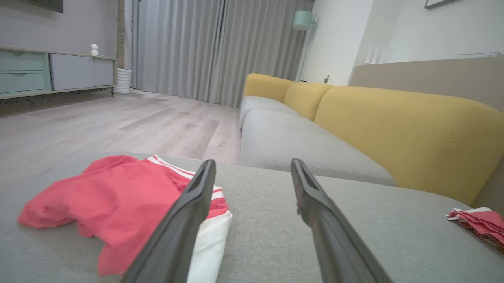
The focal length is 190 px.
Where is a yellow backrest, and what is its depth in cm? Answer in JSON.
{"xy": [429, 135], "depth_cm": 68.8}
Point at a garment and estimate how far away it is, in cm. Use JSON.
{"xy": [118, 199], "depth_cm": 19.9}
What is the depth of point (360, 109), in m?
1.110
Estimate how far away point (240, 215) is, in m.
0.291
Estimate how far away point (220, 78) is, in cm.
354.5
